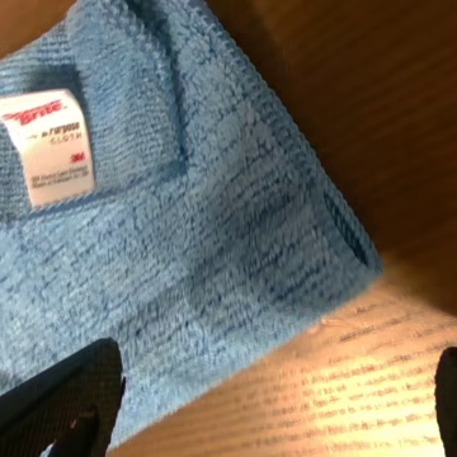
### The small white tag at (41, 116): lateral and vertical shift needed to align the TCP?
The move is 6.5 cm to the left and 5.2 cm up.

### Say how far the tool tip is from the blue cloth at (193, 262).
Roughly 4.3 cm.

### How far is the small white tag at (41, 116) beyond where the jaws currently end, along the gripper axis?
4.2 cm or so.

